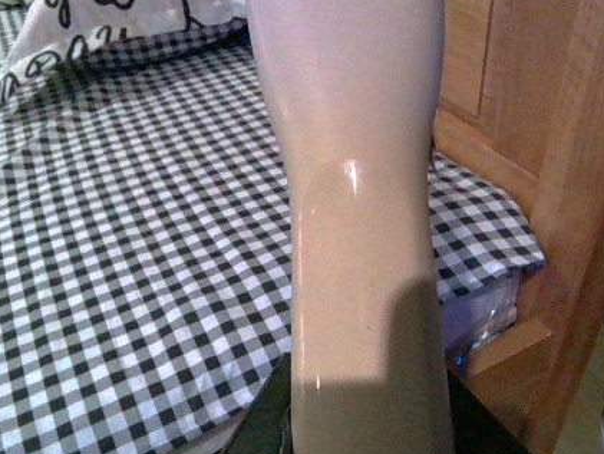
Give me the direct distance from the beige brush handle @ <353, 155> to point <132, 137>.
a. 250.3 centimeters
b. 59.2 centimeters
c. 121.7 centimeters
b. 59.2 centimeters
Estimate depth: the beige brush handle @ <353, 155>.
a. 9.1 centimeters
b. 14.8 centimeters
a. 9.1 centimeters
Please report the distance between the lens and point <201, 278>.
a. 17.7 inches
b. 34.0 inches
a. 17.7 inches
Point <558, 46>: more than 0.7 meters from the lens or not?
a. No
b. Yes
a. No
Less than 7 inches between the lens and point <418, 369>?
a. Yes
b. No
a. Yes
